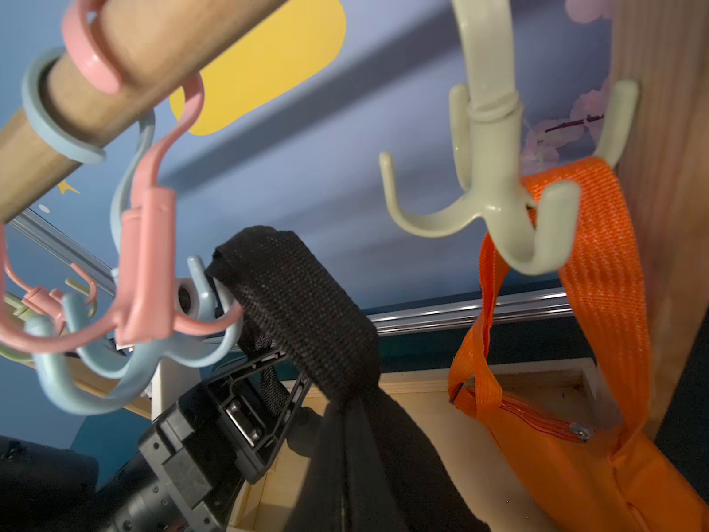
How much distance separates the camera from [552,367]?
450mm

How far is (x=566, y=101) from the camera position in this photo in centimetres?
32.1

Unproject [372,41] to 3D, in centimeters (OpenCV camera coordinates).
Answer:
(1.8, -21.8, 30.3)

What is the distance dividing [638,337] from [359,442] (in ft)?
0.45

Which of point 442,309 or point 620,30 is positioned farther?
point 442,309

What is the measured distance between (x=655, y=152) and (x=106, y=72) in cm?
17.5

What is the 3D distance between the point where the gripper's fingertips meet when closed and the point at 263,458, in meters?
0.13

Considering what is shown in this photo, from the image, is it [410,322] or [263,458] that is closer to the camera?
[263,458]

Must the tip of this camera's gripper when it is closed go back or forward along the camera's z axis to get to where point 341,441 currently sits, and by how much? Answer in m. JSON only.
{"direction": "back", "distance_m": 0.020}

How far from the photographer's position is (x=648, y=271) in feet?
0.40

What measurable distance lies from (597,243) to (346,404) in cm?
11.4

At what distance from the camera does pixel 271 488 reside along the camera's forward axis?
1.817 ft

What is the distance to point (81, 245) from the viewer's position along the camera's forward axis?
632 mm

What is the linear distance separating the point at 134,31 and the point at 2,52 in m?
0.52

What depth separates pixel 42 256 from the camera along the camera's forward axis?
0.60 m

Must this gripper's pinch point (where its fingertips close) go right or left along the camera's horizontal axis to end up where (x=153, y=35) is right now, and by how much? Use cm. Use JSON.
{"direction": "left", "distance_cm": 5.9}

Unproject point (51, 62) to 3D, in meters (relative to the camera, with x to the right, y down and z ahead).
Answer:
(-0.111, -0.069, 0.098)

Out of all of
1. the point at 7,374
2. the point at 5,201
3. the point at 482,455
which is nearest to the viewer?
the point at 5,201

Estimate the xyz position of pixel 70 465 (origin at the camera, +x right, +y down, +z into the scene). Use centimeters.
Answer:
(-17.8, 11.6, 17.9)

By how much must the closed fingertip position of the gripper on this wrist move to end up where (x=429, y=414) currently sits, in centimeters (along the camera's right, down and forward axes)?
(12.4, 18.3, 42.1)

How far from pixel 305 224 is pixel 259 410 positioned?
33.6cm

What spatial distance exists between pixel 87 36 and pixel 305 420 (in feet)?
0.75

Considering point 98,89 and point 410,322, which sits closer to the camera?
point 98,89

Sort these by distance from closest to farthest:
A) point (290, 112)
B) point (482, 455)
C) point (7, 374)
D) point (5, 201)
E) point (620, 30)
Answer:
1. point (620, 30)
2. point (5, 201)
3. point (290, 112)
4. point (482, 455)
5. point (7, 374)

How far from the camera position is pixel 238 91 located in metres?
0.35

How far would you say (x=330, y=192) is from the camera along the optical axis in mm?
442

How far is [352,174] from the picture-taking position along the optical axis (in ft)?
1.36
